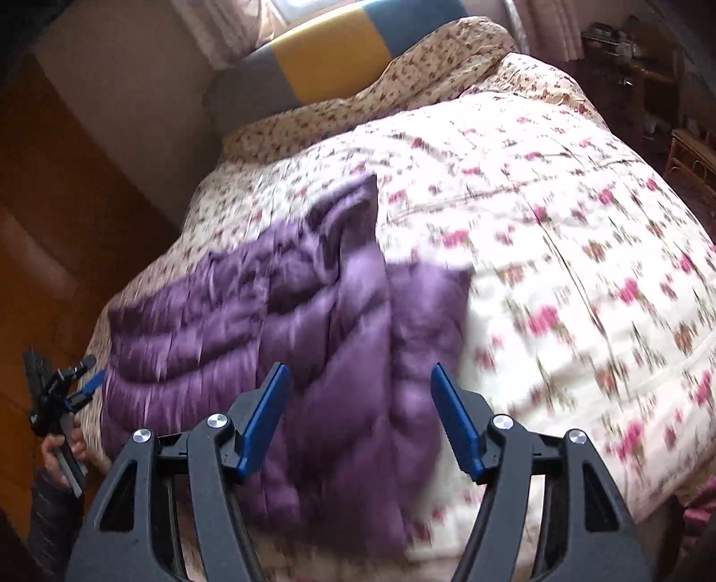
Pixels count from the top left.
| the spot at pixel 449,74 depth | 27 inches. |
| less depth (the spot at pixel 369,262 vs the spot at pixel 526,160) | The spot at pixel 369,262. |
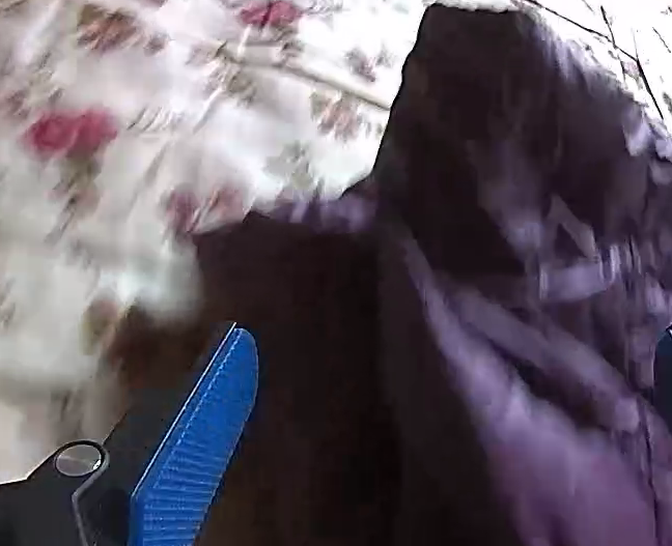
| the spot at pixel 566,524 depth | 4 inches. |
| less depth (the spot at pixel 513,259 vs the spot at pixel 582,9) | The spot at pixel 513,259. |
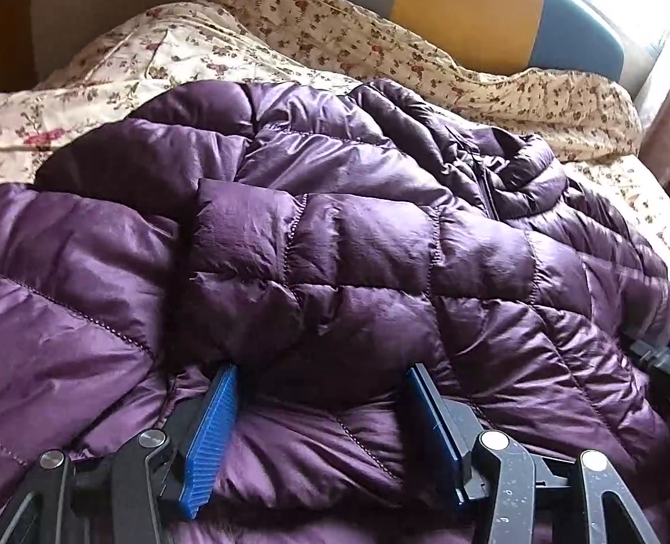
| the spot at pixel 388,124 depth | 8 inches. |
| less depth (the spot at pixel 272,421 vs the spot at pixel 63,167) | The spot at pixel 272,421. |
